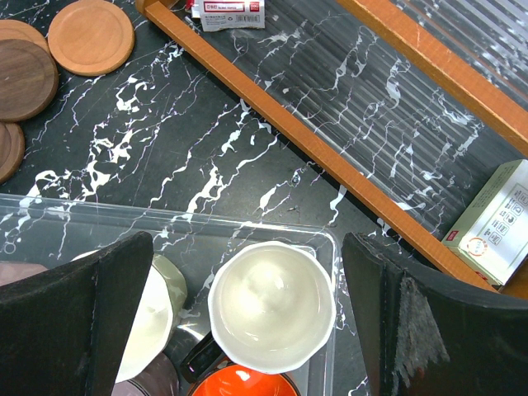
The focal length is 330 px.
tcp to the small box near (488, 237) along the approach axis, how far 7.9cm
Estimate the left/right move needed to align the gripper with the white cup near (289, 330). Right: 2.5cm
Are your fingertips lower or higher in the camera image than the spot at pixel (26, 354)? Higher
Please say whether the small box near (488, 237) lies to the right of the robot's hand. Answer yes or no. Yes
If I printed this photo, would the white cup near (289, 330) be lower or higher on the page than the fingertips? Lower
